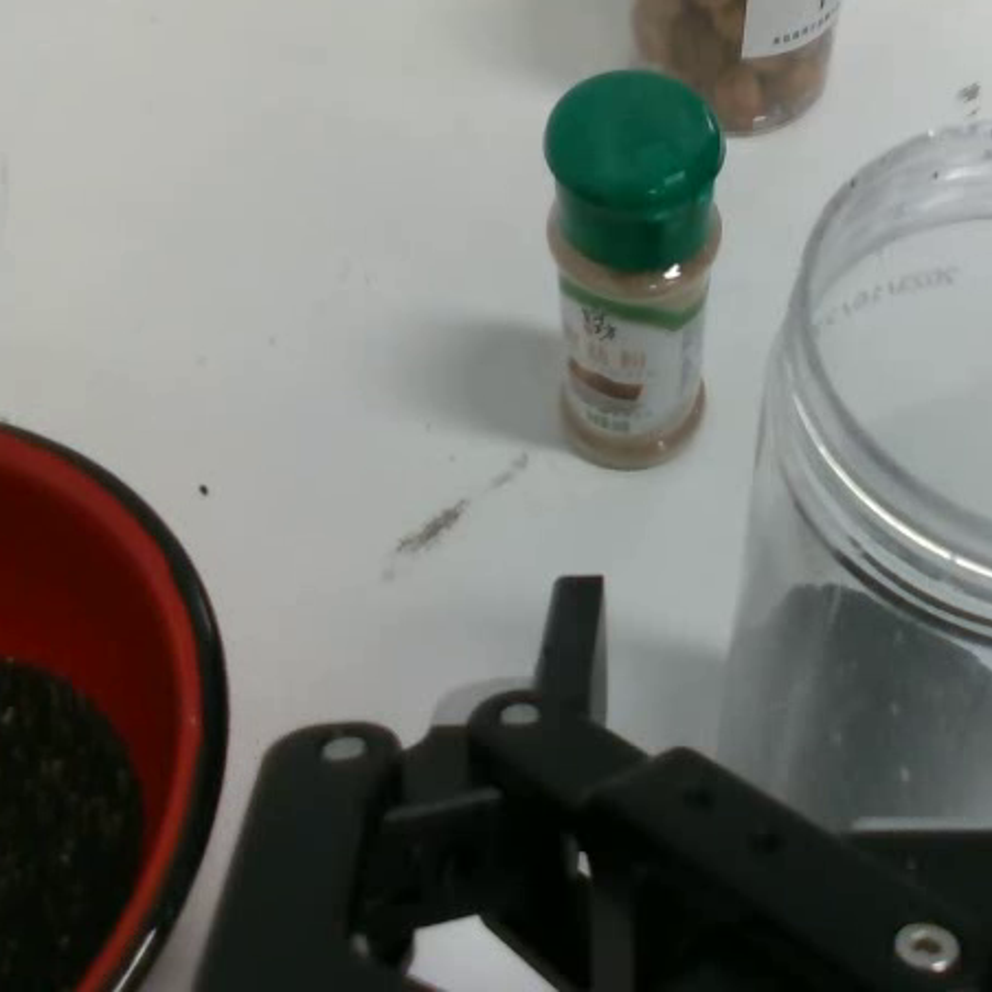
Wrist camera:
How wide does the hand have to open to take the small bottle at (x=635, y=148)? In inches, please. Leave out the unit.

1.3

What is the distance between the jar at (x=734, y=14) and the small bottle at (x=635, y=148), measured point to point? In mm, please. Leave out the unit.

124

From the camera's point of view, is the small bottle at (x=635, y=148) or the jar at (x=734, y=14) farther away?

jar

